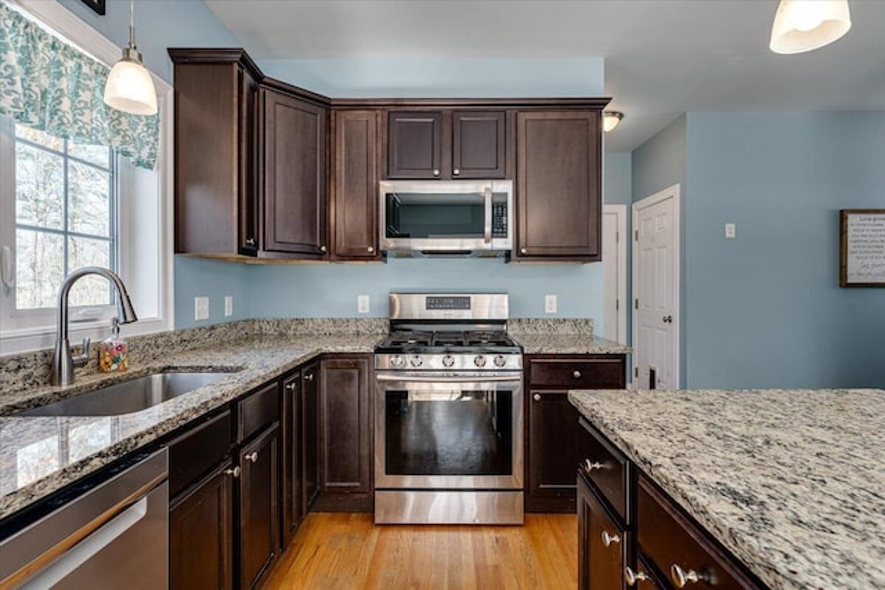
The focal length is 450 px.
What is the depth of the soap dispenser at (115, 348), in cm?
161.8
